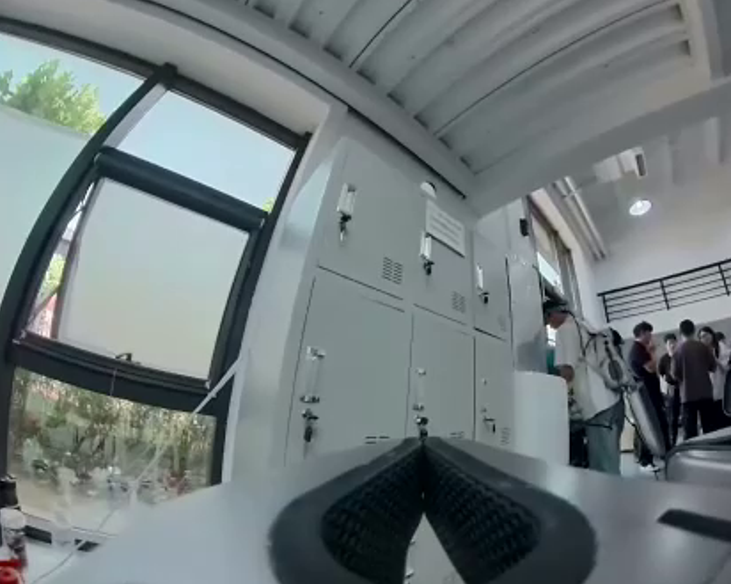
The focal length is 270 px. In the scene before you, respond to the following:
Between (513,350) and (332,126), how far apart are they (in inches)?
57.10

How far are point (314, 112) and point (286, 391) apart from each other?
152.8cm

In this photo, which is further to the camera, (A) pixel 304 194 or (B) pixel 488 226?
(B) pixel 488 226

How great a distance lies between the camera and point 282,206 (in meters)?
1.311

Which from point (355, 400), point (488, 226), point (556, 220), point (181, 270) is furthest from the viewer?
point (556, 220)

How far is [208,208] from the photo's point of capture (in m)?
1.174

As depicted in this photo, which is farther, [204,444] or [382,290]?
[204,444]

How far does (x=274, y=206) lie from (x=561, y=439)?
5.975ft

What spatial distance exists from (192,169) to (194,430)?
120.9 cm

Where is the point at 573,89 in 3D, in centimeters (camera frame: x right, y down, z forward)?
(119.5, -129.2, 111.8)

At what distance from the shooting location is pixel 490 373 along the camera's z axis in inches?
33.20

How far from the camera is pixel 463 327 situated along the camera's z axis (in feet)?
2.699

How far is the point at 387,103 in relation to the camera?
4.959 ft

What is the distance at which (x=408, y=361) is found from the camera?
658mm

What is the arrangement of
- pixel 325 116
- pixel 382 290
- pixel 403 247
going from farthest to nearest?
pixel 325 116 > pixel 403 247 > pixel 382 290

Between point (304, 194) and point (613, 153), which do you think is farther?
point (613, 153)

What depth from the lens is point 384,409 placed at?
22.67 inches

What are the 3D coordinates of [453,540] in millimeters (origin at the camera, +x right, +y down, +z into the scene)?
(26, 86, 67)

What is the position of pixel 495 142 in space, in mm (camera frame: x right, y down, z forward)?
(891, -1099, 1650)

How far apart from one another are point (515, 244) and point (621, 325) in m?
4.626

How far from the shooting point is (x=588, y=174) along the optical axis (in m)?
3.827

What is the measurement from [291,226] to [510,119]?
1609 mm

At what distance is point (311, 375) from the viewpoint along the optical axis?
1.680 feet
